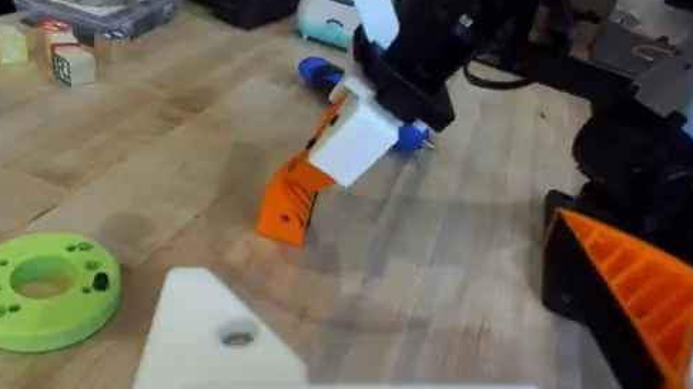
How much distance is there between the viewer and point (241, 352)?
0.10 m

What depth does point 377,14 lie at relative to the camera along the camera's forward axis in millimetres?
297

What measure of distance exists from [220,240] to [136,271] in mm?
71

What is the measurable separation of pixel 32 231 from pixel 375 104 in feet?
0.86

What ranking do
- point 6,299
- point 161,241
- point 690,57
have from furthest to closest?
point 690,57
point 161,241
point 6,299

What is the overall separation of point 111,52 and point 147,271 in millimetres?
346

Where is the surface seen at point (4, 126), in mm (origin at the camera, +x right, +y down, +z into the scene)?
(-311, -62, 452)

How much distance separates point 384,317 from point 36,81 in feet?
1.43

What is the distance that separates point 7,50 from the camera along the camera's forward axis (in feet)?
1.75

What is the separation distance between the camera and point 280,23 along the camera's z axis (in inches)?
34.00

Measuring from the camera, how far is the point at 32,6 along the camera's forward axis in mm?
616

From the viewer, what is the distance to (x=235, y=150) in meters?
0.52

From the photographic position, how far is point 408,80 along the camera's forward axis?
0.30 m

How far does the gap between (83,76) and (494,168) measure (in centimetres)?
47.2

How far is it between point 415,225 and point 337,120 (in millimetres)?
186

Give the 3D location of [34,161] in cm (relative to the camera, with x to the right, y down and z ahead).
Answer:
(-26.4, -2.8, 42.2)

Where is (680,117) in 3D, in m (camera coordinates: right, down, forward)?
(0.253, -0.058, 0.416)

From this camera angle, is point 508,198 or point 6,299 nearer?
point 6,299

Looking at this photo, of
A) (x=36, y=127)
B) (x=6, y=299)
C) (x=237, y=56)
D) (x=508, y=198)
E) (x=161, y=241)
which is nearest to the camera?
(x=6, y=299)

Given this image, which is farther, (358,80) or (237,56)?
(237,56)

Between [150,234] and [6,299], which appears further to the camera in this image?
[150,234]

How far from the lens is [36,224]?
1.202 ft

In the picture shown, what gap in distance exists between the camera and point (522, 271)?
0.48 metres
